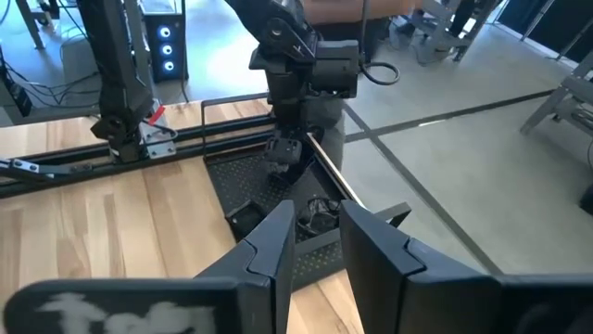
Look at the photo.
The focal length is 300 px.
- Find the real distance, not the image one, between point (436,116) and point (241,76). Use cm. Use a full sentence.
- The segment joining point (436,116) and point (241,76) has a length of 167.8cm.
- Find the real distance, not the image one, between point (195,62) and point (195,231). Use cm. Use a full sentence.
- The segment joining point (195,62) and point (195,231) has a length of 221.4cm.
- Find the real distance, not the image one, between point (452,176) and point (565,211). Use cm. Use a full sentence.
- The segment joining point (452,176) and point (565,211) has a length of 78.8cm.
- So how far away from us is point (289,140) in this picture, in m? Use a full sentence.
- The depth of point (289,140) is 0.499m.
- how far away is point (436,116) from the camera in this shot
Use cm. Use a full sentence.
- Looking through the camera, point (436,116) is about 257.9cm away.
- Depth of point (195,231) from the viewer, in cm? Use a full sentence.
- The camera is separated from point (195,231) by 52.5cm.
